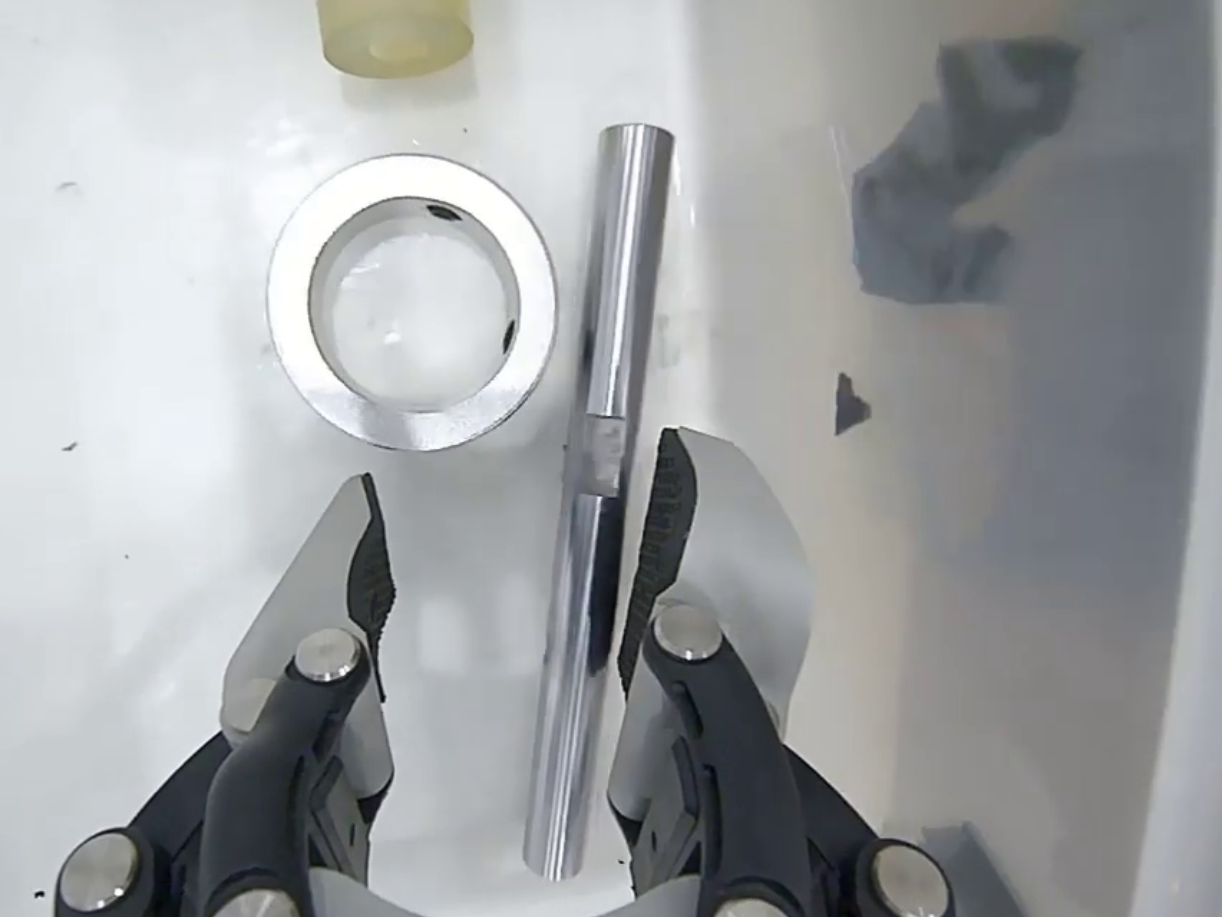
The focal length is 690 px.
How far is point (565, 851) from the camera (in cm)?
14.6
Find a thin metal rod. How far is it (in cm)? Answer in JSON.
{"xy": [634, 154], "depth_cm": 12.1}
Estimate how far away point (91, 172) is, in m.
0.119
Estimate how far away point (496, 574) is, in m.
0.142
